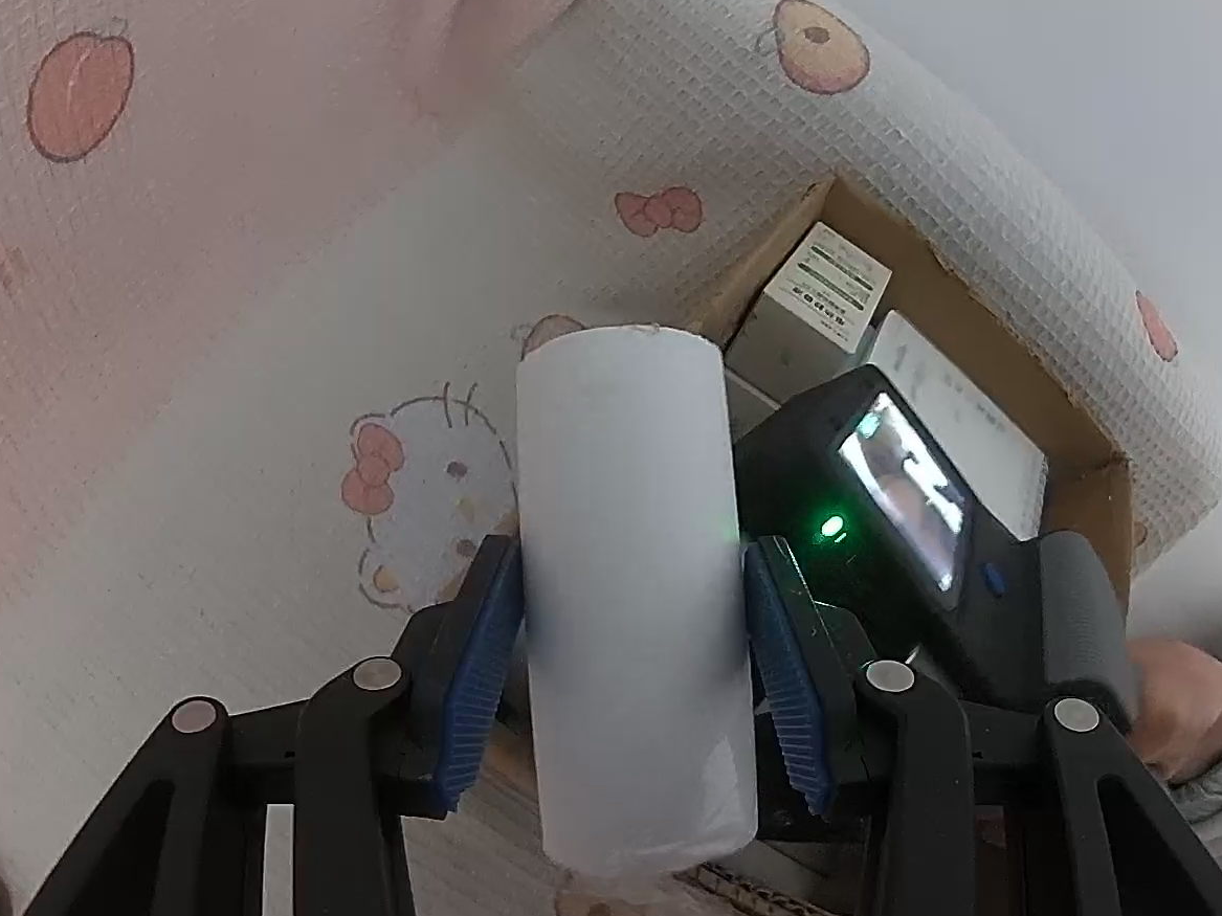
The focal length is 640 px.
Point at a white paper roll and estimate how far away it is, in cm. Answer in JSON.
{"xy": [631, 594], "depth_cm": 10.1}
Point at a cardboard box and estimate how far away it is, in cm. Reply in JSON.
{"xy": [961, 311], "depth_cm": 31.7}
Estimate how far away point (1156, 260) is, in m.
0.36
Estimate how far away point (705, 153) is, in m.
0.36
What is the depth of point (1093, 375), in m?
0.29
